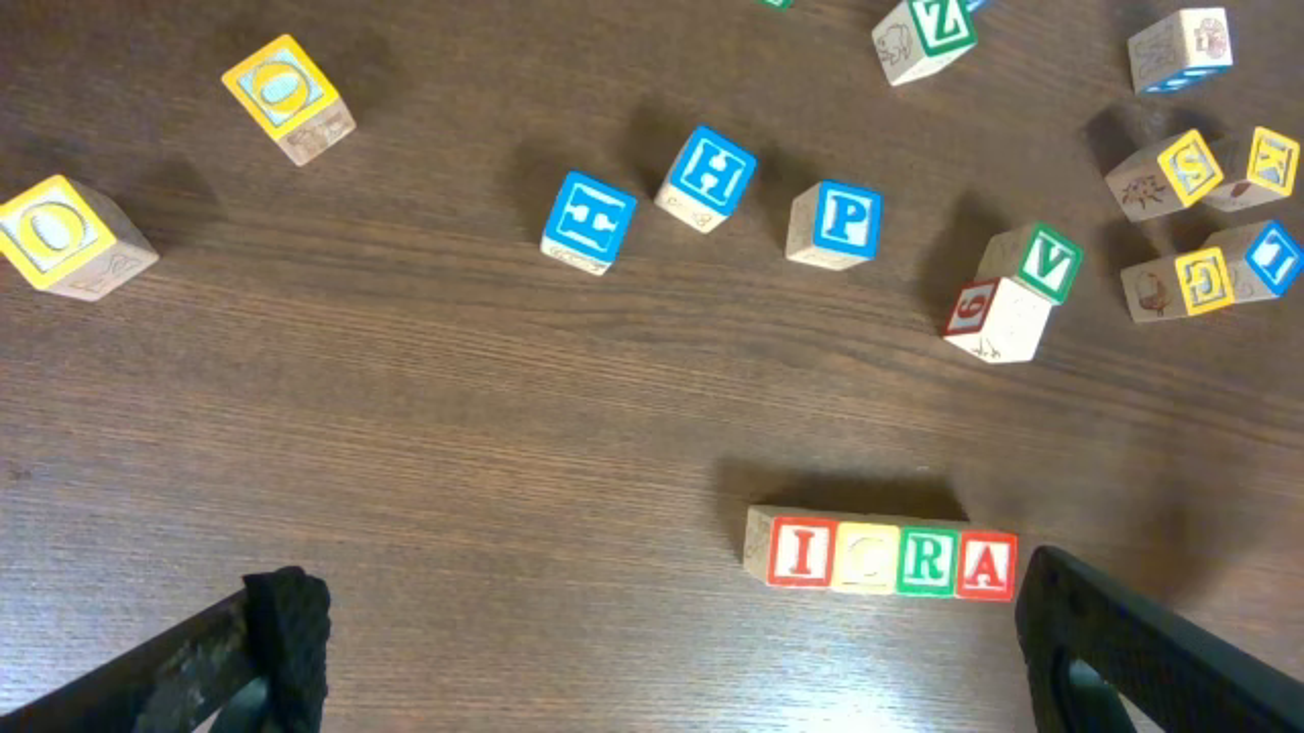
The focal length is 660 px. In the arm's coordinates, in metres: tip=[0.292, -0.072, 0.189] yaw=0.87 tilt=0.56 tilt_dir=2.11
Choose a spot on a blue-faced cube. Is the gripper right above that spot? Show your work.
Blue-faced cube: pixel (591, 216)
Going straight down, the gripper lands at: (555, 474)
Gap right in the image ≈ 0.010 m
Gap up in the image ≈ 0.106 m
Image right, in the arm's axes = (cos(yaw), sin(yaw)) = (cos(0.87), sin(0.87)) = (0.645, 0.764)
Image up, in the arm's axes = (-sin(yaw), cos(yaw)) = (-0.764, 0.645)
Move = gap right * image right + gap up * image up = 0.010 * (0.645, 0.764) + 0.106 * (-0.764, 0.645) = (-0.075, 0.076) m
New position = tip + move = (0.292, -0.072) + (-0.075, 0.076) = (0.217, 0.004) m
Length of the move = sqrt((-0.075)^2 + 0.076^2) = 0.107 m
Lined up (within 0.02 m)? 0.107 >= 0.02, so no
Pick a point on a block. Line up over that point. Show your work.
Block: pixel (282, 90)
Going straight down, the gripper lands at: (555, 474)
Gap right in the image ≈ -0.108 m
Gap up in the image ≈ 0.146 m
Image right, in the arm's axes = (cos(yaw), sin(yaw)) = (cos(0.87), sin(0.87)) = (0.645, 0.764)
Image up, in the arm's axes = (-sin(yaw), cos(yaw)) = (-0.764, 0.645)
Move = gap right * image right + gap up * image up = -0.108 * (0.645, 0.764) + 0.146 * (-0.764, 0.645) = (-0.181, 0.012) m
New position = tip + move = (0.292, -0.072) + (-0.181, 0.012) = (0.111, -0.060) m
Length of the move = sqrt((-0.181)^2 + 0.012^2) = 0.181 m
Lined up before moving (within 0.02 m)? 0.181 >= 0.02, so no
